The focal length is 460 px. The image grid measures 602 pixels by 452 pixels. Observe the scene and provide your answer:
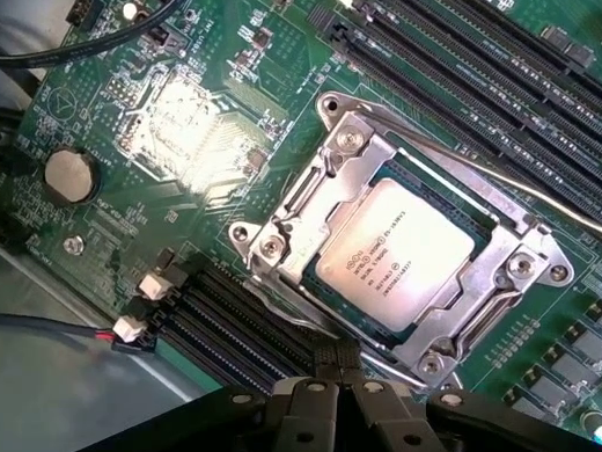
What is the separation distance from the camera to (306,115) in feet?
0.501

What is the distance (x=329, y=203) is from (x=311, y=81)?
41 mm

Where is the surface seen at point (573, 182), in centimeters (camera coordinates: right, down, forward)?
(8.5, -1.4, 14.1)

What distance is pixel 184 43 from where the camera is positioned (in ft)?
0.509

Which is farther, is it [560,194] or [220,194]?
[220,194]

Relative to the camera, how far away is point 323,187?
150 millimetres

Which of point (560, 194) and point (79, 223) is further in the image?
point (79, 223)

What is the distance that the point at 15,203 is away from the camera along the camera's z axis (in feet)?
0.589

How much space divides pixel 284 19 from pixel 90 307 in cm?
13.1

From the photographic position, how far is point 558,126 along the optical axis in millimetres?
138

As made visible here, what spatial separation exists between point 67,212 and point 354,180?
0.113 m

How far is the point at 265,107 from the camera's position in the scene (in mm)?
155

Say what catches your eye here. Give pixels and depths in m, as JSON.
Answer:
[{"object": "green motherboard", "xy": [196, 128], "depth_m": 0.161}]

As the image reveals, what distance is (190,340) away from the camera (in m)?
0.173

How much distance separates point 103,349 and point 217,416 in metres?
0.097

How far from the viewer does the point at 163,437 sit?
0.083 metres

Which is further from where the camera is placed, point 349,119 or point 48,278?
point 48,278

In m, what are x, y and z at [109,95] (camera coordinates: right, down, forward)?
(-0.070, -0.048, 0.164)
